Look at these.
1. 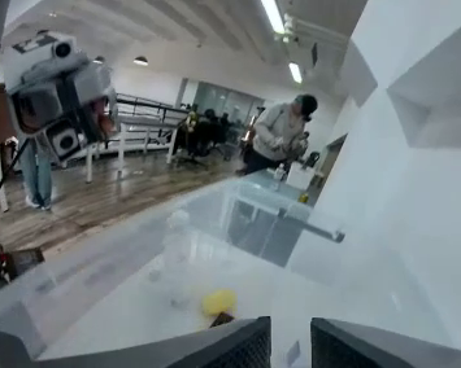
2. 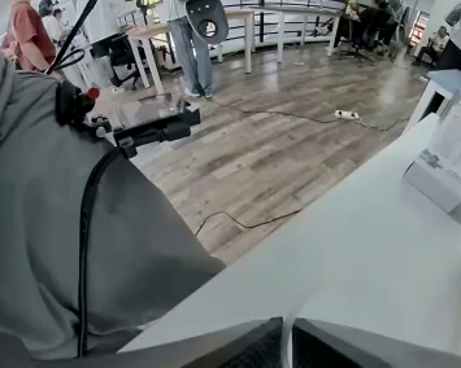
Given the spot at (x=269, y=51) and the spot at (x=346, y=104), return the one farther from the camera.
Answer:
The spot at (x=269, y=51), by depth.
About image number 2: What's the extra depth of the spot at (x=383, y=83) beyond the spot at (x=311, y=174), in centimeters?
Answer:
97 cm farther.
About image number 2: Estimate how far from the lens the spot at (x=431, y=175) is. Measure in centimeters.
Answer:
The depth is 17 cm.
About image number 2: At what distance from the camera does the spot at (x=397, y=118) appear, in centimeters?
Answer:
Roughly 155 cm from the viewpoint.
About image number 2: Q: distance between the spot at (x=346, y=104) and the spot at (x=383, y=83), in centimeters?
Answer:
Roughly 120 cm.
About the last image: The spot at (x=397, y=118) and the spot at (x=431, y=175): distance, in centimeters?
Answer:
209 cm
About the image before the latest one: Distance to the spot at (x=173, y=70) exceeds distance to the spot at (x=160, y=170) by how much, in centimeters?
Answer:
By about 275 cm.
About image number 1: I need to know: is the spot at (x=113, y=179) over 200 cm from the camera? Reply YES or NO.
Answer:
YES
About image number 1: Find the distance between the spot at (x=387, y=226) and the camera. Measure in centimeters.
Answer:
44 cm from the camera.
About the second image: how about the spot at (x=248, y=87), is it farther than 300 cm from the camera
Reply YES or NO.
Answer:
NO
